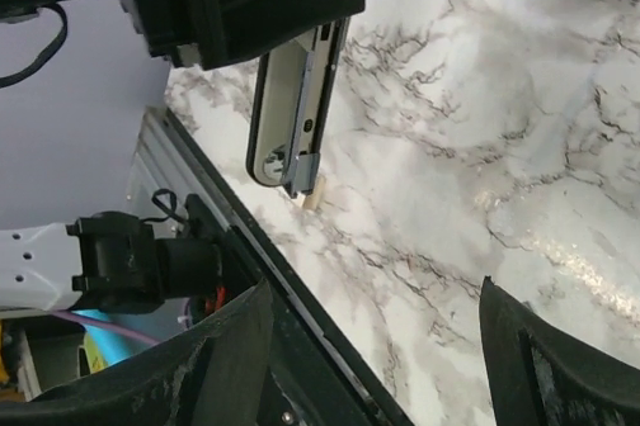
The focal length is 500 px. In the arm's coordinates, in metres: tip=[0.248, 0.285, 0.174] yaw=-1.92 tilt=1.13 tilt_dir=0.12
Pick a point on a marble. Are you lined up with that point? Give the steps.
Marble: at (563, 122)
Where the gripper would land if lowered straight down: (591, 281)
Error right in the image: about -0.011 m
Error up in the image: about 0.088 m
Image right, in the arm's axes = (cos(yaw), sin(yaw)) = (cos(-1.92), sin(-1.92)) = (-0.342, -0.940)
Image up, in the arm's axes = (-sin(yaw), cos(yaw)) = (0.940, -0.342)
Move = error right * image right + error up * image up = -0.011 * (-0.342, -0.940) + 0.088 * (0.940, -0.342) = (0.086, -0.020) m
Goal = tip + move = (0.248, 0.285) + (0.086, -0.020) = (0.334, 0.265) m
Length of the move = sqrt(0.086^2 + (-0.020)^2) = 0.088 m
Lined up (within 0.02 m)? 0.088 >= 0.02, so no
